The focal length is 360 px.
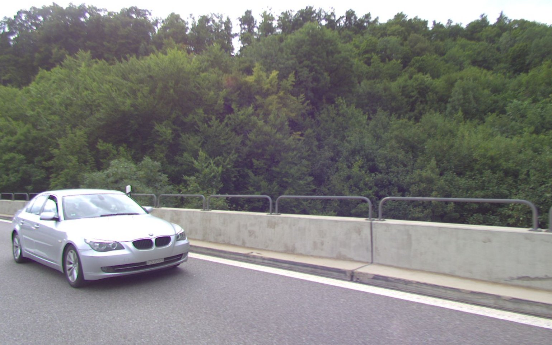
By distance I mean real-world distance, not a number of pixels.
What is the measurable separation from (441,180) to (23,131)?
3804 cm

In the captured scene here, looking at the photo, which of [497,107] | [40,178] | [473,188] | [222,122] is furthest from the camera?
[497,107]

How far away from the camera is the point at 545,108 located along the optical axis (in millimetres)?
38936

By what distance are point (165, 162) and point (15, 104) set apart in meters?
24.6

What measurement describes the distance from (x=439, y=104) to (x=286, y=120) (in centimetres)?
3481

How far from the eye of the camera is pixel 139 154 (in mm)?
30107

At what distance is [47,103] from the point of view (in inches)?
1373

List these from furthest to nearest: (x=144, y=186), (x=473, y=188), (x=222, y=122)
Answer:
(x=222, y=122), (x=473, y=188), (x=144, y=186)

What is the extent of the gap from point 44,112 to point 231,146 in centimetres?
1853

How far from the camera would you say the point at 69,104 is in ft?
107

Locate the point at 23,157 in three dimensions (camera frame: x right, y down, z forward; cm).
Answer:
(-2051, -117, 2942)

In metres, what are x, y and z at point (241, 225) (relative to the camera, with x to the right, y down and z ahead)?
(-0.78, 1.16, 8.07)

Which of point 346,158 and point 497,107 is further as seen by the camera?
point 497,107

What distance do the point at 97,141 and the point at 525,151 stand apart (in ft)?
128

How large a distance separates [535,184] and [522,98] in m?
28.4

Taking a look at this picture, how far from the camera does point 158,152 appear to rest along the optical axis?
29.6m

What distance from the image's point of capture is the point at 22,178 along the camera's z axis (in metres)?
28.9

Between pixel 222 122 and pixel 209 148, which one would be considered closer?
pixel 209 148

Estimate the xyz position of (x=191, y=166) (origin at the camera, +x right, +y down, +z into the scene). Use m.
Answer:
(-6.05, -0.43, 25.80)

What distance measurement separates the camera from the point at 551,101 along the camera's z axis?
43550 mm

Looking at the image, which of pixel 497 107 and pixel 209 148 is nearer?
pixel 209 148

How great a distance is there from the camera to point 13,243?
7337 mm

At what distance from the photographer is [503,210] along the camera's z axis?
82.4 feet
